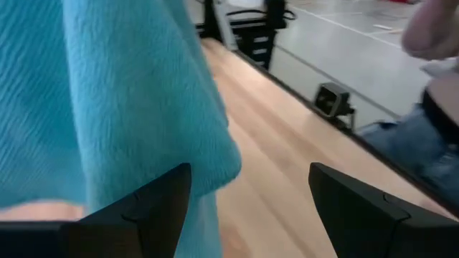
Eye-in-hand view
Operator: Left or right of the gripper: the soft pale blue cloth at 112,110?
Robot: Left
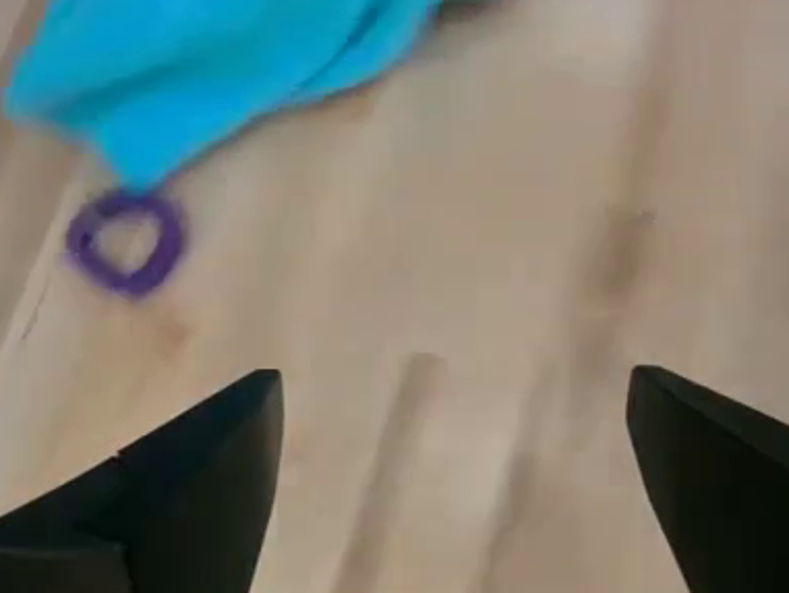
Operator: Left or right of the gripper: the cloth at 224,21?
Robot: Left
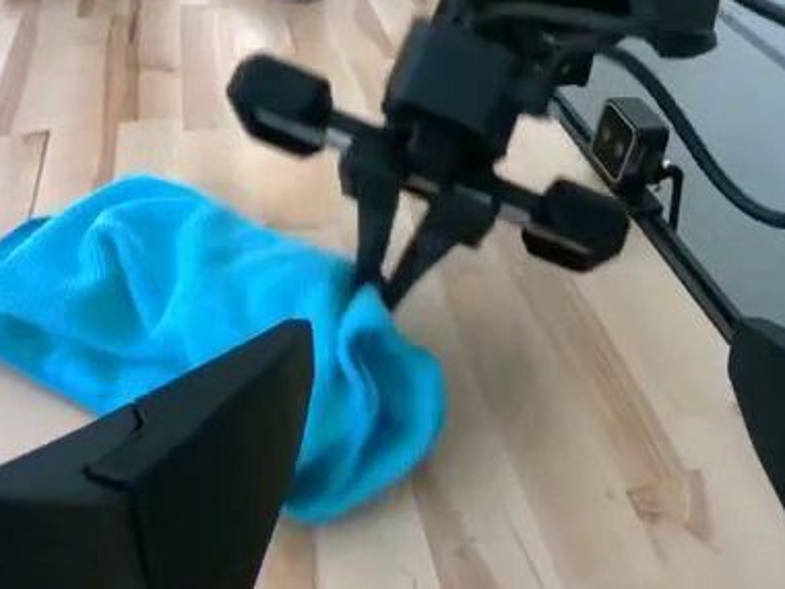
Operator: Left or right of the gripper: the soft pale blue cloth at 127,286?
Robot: Left
